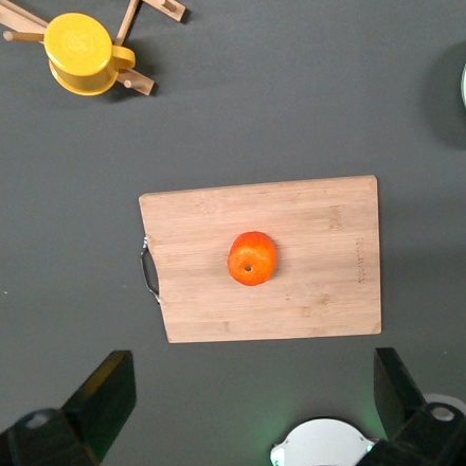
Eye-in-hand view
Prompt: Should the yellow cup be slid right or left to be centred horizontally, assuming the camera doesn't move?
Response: Right

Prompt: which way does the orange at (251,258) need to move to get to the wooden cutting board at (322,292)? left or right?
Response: Right

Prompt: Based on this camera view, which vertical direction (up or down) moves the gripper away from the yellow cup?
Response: Down

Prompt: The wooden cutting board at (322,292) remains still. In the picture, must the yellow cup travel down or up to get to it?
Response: Down

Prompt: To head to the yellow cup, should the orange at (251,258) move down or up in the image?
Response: Up

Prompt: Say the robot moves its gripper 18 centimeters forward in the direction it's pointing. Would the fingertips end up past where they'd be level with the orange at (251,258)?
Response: No

